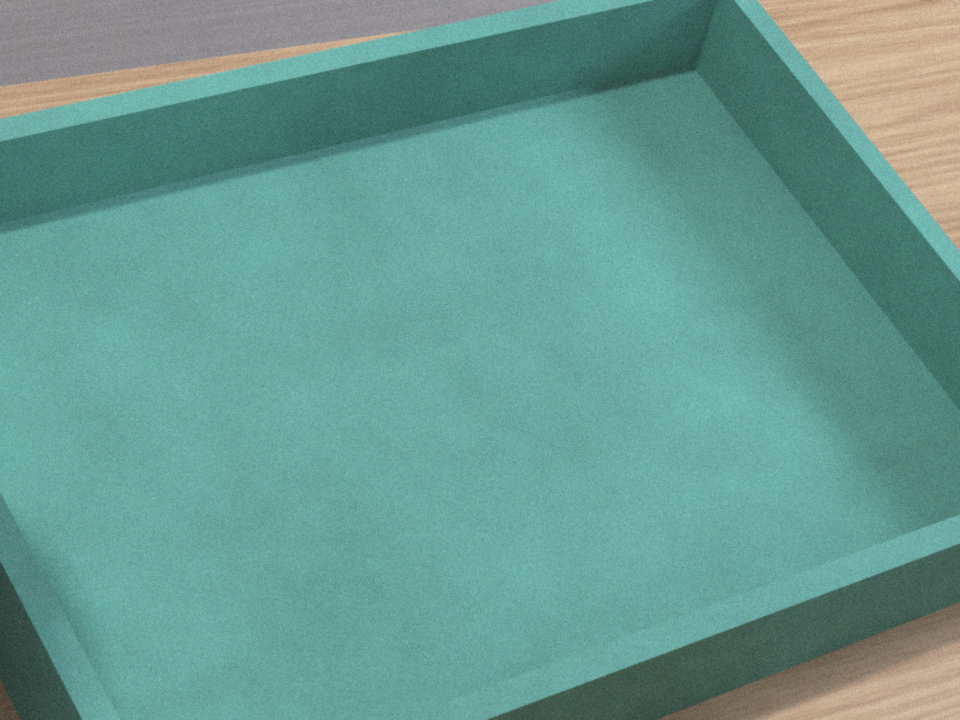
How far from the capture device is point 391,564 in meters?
0.56

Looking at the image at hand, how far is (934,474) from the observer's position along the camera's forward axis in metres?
0.62

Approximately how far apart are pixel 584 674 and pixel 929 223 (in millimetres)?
177

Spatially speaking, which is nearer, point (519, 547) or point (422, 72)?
point (519, 547)

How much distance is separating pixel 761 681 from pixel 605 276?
0.12 m

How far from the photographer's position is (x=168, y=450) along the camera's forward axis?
567 millimetres

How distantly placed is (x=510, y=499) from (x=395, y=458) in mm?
28

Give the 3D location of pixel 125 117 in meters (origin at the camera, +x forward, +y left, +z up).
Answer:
(0.591, 0.083, 0.056)

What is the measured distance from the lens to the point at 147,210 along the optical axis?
2.008 ft

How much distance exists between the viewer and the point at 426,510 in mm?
574

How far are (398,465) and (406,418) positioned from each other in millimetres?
14

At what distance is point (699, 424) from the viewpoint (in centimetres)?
61.1

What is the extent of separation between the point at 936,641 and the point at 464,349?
130 mm

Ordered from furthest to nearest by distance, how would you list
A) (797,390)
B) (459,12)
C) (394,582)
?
1. (459,12)
2. (797,390)
3. (394,582)

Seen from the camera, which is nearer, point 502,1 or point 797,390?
point 797,390

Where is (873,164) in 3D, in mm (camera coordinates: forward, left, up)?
(644, -100, 50)

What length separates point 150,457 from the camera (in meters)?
0.56

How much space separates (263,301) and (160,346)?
0.03 metres

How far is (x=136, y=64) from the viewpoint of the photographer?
857mm

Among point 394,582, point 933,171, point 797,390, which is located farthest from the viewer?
point 933,171

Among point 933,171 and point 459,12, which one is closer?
point 933,171

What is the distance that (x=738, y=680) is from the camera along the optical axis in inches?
22.17

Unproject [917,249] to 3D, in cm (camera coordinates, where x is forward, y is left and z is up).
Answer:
(63.4, -10.9, 2.8)
